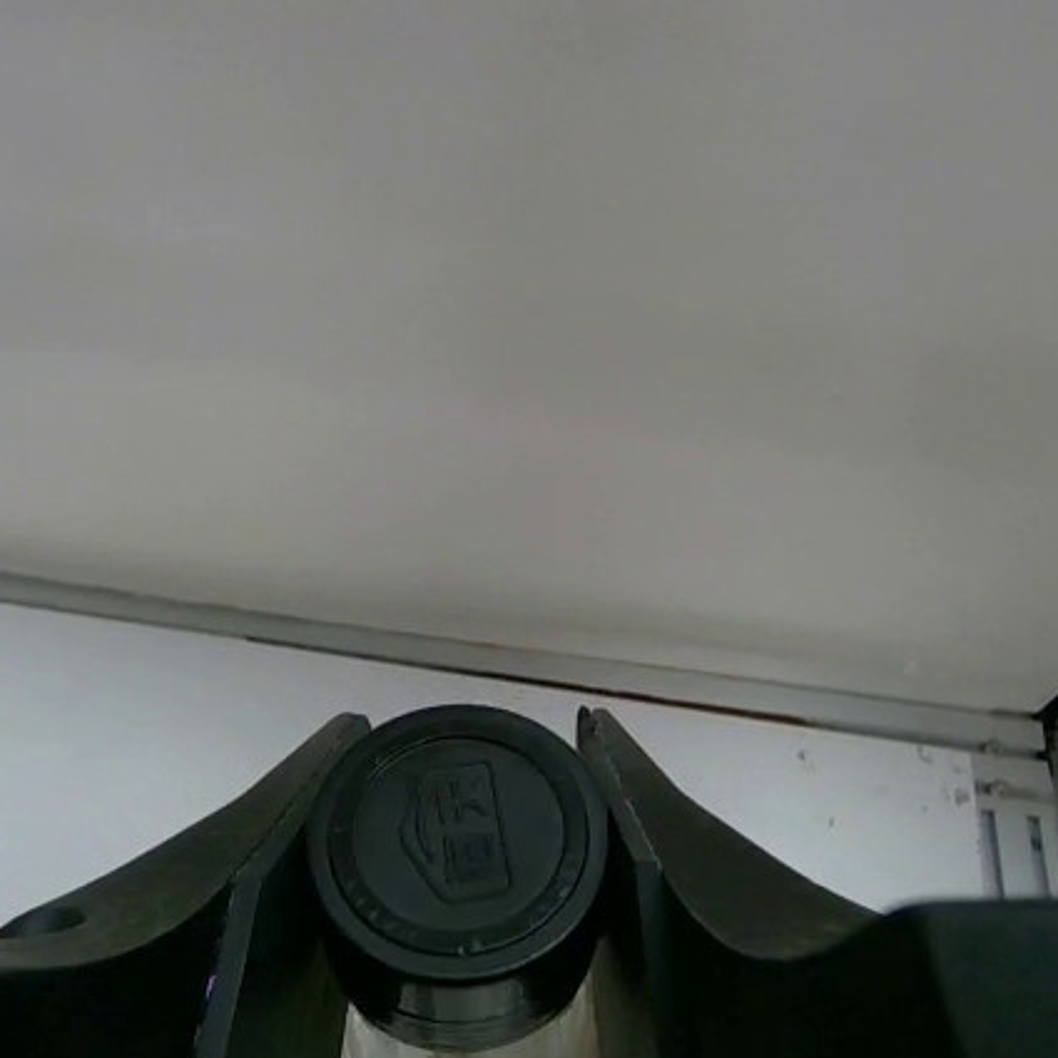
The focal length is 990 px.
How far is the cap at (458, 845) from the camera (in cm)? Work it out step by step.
Actual span ≈ 3.7 cm
Edges: (458, 708), (458, 1049)
Apparent span = 1049 - 708 = 341 px
Distance = focal length · actual span / apparent span = 990 · 3.7 / 341 = 10.7 cm
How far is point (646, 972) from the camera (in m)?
0.076
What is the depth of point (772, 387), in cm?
44.9
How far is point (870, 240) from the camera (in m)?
0.379
